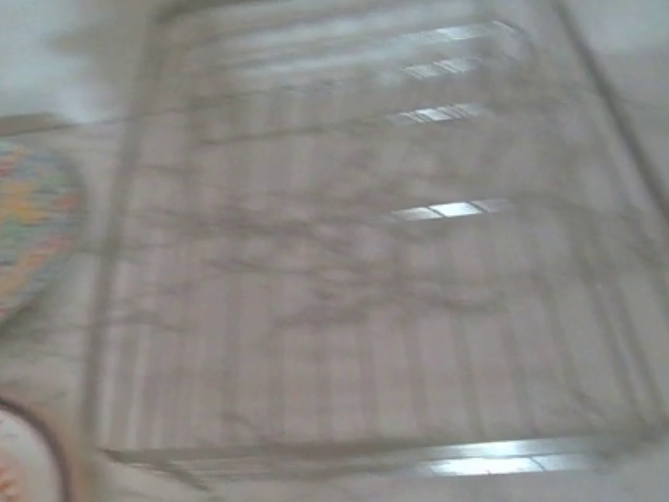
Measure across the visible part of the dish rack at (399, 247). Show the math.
Physical span ≈ 44.3 cm
Opposite edges: (107, 229), (667, 198)
Span in the image = √((667 - 107)² + (229 - 198)²) = 561 px
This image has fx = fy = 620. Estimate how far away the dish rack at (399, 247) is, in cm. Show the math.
Distance = focal length · physical span / span in the image = 620 · 44.3 / 561 = 49.0 cm
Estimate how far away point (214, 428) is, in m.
0.42
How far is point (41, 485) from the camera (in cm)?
40.0
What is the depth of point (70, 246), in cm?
51.6
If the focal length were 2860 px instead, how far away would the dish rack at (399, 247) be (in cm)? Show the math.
Distance = focal length · physical span / span in the image = 2860 · 44.3 / 561 = 225.8 cm
